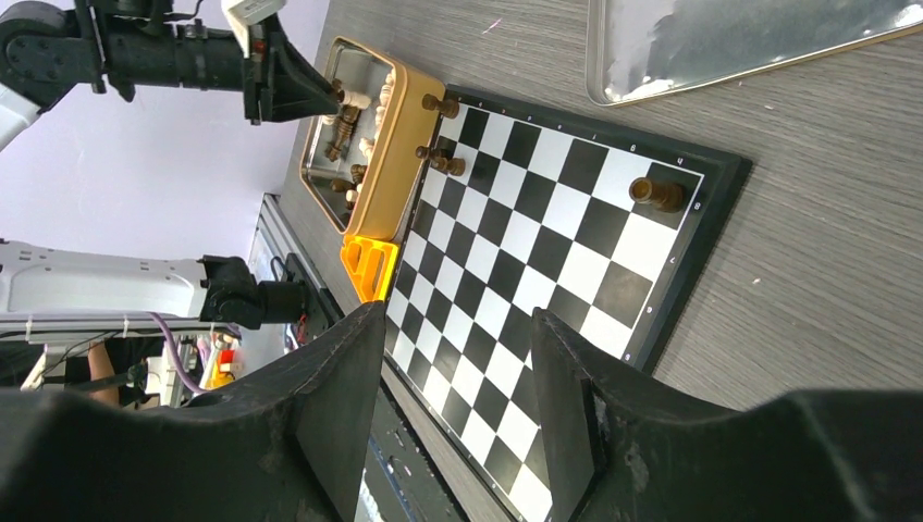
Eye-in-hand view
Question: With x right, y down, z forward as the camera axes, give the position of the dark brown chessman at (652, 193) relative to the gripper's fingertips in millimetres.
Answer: [101, -53, 95]

